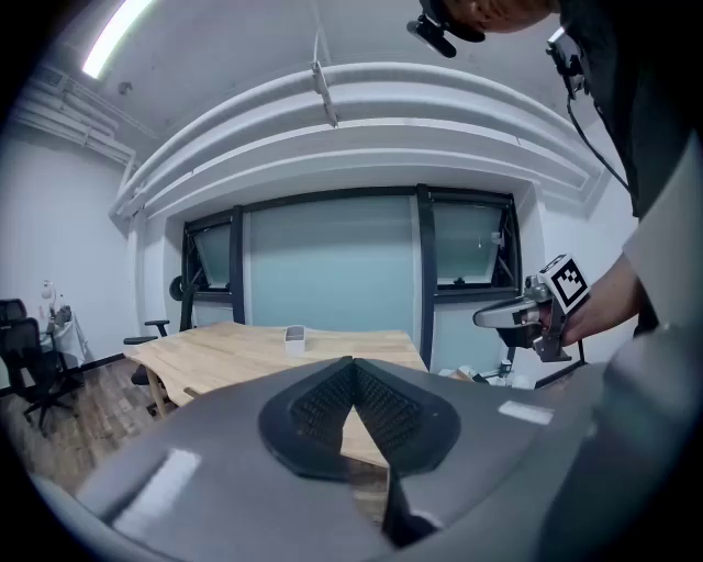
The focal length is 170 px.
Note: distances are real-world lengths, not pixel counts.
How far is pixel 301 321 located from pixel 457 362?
1.468 m

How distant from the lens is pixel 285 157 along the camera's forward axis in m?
1.078

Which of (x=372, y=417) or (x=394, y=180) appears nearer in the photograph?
(x=372, y=417)

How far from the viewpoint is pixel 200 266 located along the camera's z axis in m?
1.801

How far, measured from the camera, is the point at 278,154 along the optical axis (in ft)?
3.404

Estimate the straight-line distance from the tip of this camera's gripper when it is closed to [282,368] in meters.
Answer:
0.605

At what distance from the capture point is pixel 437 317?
49.16 inches

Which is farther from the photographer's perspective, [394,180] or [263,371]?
[394,180]

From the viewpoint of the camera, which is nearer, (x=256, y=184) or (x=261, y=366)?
(x=261, y=366)

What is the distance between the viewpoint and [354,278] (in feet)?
4.552

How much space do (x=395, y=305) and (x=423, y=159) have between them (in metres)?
1.128

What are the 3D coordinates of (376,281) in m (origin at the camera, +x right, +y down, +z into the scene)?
(0.215, 0.025, 1.365)

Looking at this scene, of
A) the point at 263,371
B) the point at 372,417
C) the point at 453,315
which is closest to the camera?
the point at 372,417

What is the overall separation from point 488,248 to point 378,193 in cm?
117.7

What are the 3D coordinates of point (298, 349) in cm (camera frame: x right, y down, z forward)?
(-23.6, 32.3, 69.9)

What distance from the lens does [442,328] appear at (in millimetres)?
1247

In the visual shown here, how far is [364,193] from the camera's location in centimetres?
130.6

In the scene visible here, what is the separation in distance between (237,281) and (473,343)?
2271mm

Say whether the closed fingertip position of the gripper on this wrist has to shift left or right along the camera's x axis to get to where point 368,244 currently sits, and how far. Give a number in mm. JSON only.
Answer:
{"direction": "right", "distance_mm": 144}

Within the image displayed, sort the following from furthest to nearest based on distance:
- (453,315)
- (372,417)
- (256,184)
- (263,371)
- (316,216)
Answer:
1. (316,216)
2. (453,315)
3. (256,184)
4. (263,371)
5. (372,417)

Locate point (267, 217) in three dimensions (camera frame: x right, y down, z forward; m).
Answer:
(-0.816, -0.599, 1.483)

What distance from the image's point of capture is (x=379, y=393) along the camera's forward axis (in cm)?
7.5

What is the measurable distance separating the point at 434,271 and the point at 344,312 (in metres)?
0.810

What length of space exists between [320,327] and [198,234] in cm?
198.4

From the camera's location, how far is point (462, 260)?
54.27 inches

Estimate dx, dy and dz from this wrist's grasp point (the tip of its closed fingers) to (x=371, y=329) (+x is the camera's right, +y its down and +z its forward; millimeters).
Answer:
(176, 389, 1272)

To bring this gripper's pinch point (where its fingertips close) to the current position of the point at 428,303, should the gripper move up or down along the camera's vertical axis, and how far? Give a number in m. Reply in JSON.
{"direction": "down", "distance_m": 0.143}
